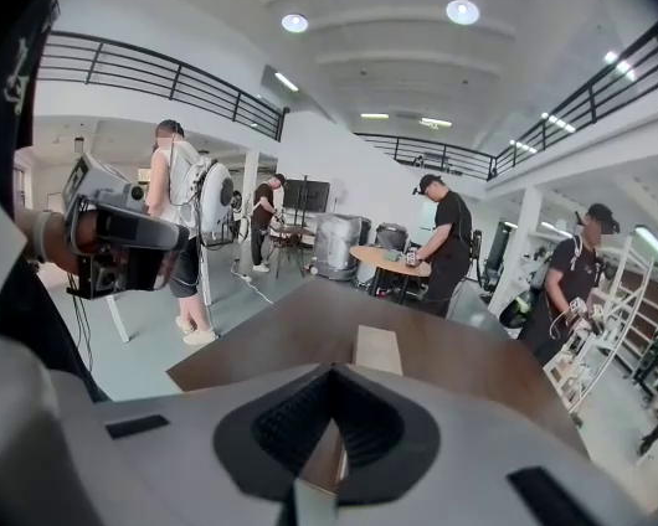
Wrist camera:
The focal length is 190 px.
(1) Compute the norm of the vector from the round table at (397, 267) to the box at (378, 349). Measure in m. Just the number.
Solution: 1.35
(2) Between the round table at (397, 267) and the box at (378, 349), what's closest to the camera?
Solution: box
(3) Is the camera closer to the surface at (363, 199) than to the surface at (395, 282)?
Solution: no
(4) Range to the surface at (232, 261)? Measure in m. Just the number.
Solution: 3.31
(5) How far does the camera sit from the surface at (166, 290)? Measure in m. Just the number.
Solution: 2.00
